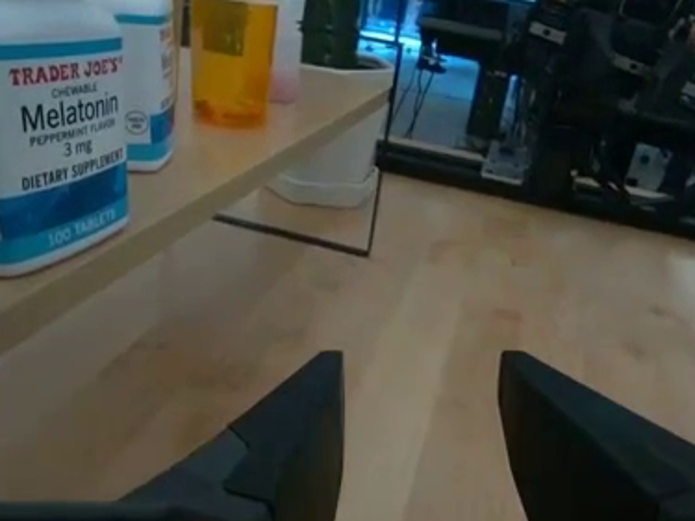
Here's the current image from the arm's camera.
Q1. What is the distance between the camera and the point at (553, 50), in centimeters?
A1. About 53.6cm from the camera.

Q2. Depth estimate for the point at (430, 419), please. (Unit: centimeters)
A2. It's about 35.3cm away.

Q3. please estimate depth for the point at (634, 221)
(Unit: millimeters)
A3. Maybe 709mm.

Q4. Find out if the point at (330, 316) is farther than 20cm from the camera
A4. yep

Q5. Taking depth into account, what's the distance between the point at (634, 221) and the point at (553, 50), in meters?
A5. Roughly 0.275m in a straight line.

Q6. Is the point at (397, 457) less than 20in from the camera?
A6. yep

